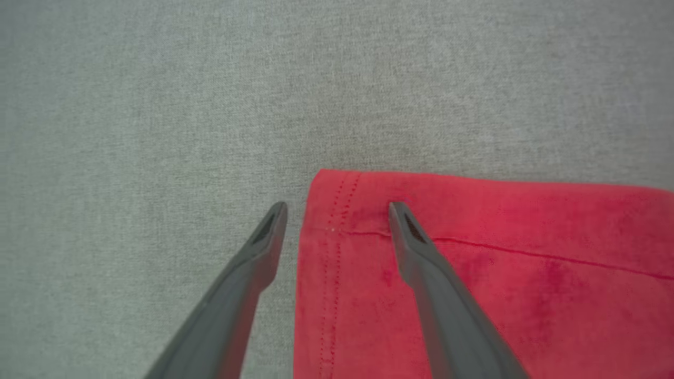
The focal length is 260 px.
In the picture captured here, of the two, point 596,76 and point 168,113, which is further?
point 168,113

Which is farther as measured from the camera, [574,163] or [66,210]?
[66,210]

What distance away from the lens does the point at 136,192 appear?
0.428 ft

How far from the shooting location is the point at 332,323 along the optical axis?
0.339ft

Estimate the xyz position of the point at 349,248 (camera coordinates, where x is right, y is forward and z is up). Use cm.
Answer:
(0.6, 10.4, -2.7)

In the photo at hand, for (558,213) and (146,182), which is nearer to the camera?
(558,213)

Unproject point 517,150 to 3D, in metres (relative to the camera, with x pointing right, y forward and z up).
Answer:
(0.076, 0.104, 0.014)

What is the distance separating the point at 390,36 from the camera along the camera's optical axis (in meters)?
0.118

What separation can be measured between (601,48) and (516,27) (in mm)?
38

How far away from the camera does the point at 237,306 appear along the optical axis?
0.211ft

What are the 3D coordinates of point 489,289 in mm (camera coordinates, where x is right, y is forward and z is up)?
(61, 99, -42)

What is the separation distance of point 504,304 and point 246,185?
0.393 feet

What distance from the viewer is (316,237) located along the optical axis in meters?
0.107

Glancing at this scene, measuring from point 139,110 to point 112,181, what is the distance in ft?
0.133

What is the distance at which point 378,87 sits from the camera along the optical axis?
0.380ft

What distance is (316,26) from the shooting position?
0.124 m

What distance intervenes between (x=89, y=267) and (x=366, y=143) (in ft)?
0.525

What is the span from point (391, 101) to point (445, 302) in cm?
8.4

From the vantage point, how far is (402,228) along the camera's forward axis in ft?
0.279

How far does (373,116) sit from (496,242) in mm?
73

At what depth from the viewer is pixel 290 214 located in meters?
0.116
